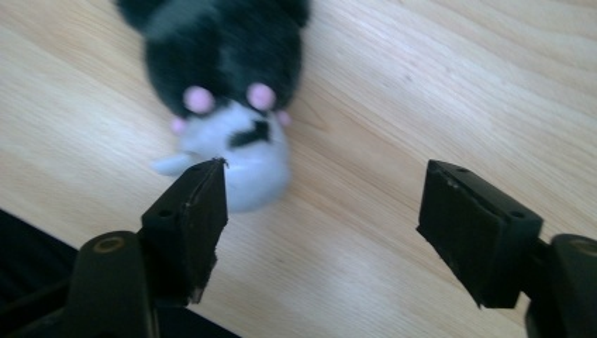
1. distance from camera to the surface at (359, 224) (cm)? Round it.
approximately 18 centimetres
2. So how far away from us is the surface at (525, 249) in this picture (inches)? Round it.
approximately 3 inches
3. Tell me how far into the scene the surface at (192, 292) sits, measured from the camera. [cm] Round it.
approximately 7 centimetres
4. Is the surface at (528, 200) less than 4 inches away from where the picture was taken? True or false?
false
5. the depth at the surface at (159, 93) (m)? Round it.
approximately 0.12 metres
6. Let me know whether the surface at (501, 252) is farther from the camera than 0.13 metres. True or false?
false
